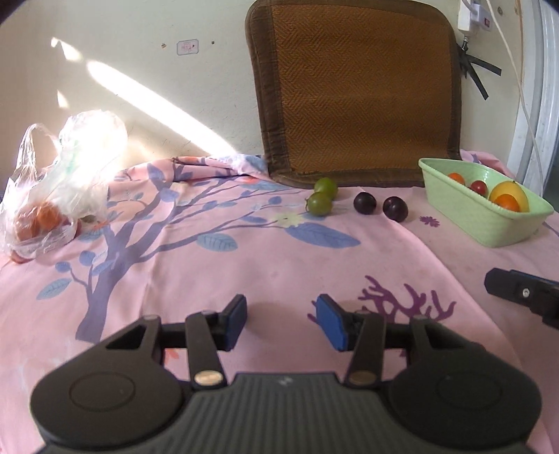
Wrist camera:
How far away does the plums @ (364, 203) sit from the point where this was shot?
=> 27.6 centimeters
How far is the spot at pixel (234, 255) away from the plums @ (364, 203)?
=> 15.2 centimeters
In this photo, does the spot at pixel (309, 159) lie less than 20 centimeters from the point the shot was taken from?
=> No
